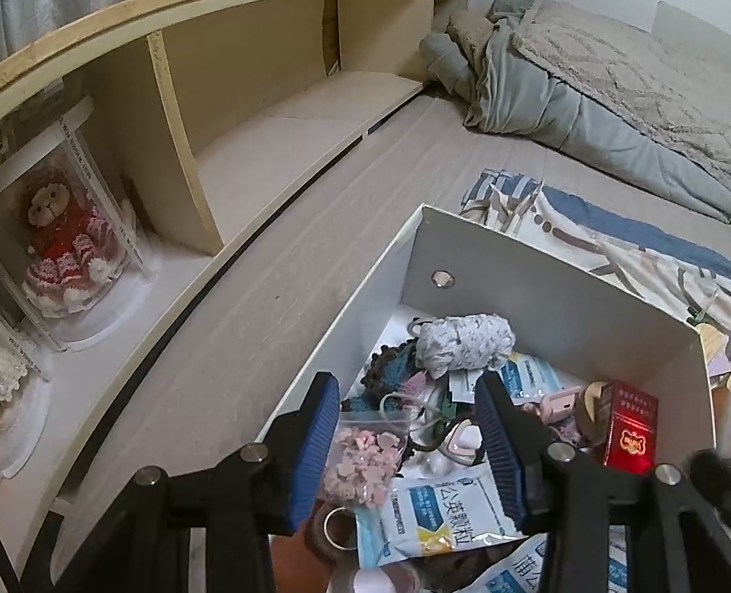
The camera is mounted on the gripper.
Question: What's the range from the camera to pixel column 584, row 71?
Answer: 52.6 centimetres.

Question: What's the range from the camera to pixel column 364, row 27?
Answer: 73.3 centimetres.

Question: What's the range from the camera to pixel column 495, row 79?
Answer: 57.2 centimetres.

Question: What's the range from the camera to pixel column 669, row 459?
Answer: 18.9 centimetres.

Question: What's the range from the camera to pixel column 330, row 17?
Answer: 72.1 centimetres.

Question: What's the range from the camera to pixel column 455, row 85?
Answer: 69.9 centimetres.

